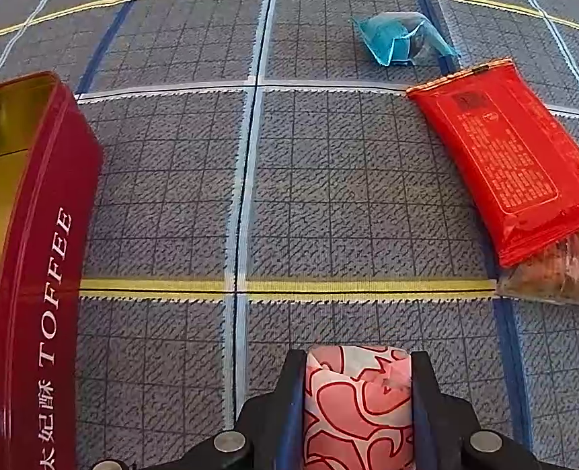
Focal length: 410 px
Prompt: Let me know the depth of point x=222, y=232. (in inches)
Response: About 6.5 inches

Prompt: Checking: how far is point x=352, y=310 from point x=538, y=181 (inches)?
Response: About 3.6 inches

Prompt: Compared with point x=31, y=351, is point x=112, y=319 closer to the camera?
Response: No

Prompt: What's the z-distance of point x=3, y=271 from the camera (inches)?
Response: About 4.2 inches

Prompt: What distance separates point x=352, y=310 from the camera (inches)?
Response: About 5.9 inches

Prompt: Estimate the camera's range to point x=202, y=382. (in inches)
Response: About 5.5 inches

